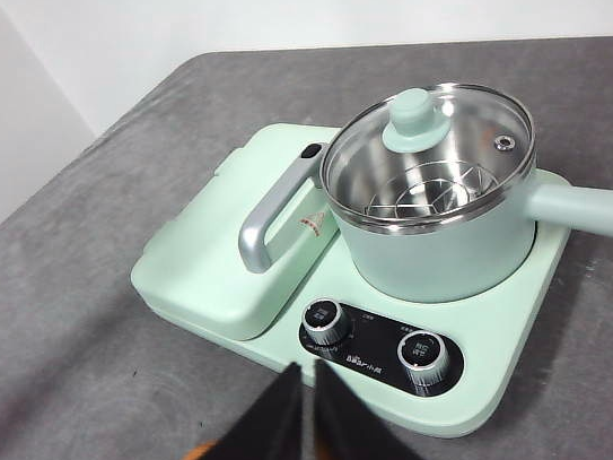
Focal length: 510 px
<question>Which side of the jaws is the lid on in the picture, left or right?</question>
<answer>right</answer>
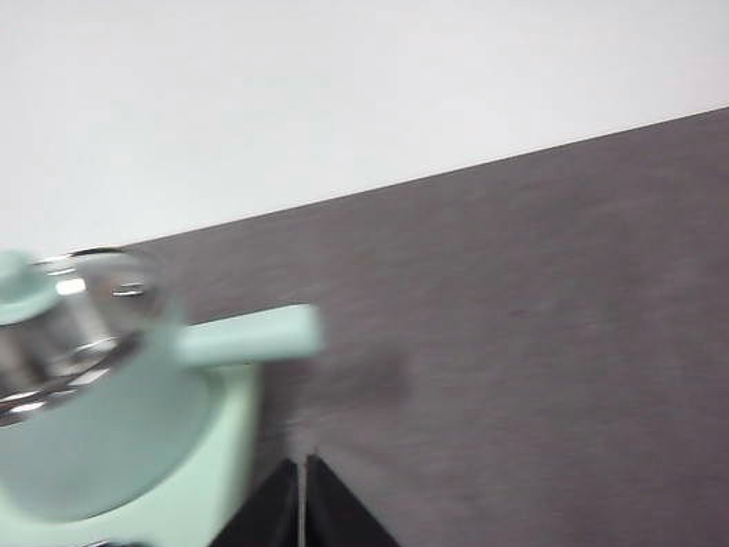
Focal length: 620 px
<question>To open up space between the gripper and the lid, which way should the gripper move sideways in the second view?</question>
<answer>right</answer>
